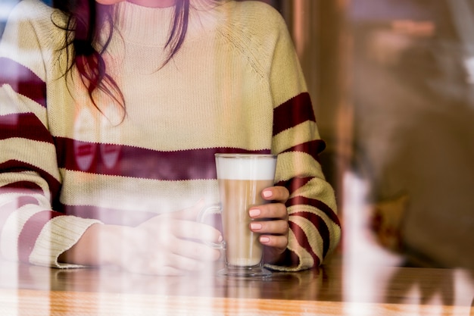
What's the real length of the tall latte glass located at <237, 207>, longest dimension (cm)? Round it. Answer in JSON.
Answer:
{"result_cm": 15}
